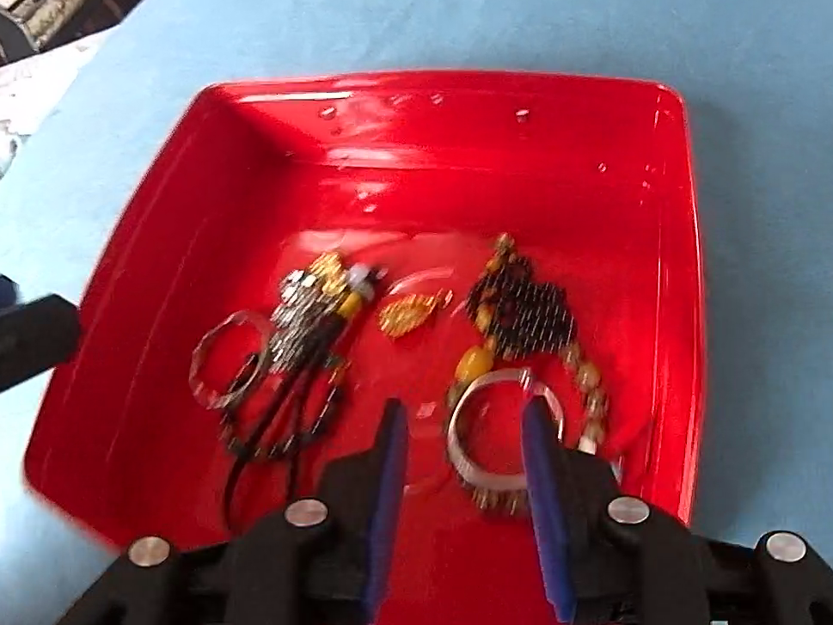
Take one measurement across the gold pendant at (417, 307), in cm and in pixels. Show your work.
Real span ≈ 3.6 cm
Edges: (379, 327), (451, 291)
Span in pixels = sqrt((451 - 379)^2 + (327 - 291)^2) = 80 px
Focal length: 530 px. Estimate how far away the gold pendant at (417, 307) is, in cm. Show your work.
Distance = focal length * real span / span in pixels = 530 * 3.6 / 80 = 23.9 cm
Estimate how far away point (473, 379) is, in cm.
21.3
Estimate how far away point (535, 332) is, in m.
0.208
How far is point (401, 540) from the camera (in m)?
0.190
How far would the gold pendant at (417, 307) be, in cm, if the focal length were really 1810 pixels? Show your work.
Distance = focal length * real span / span in pixels = 1810 * 3.6 / 80 = 81.5 cm
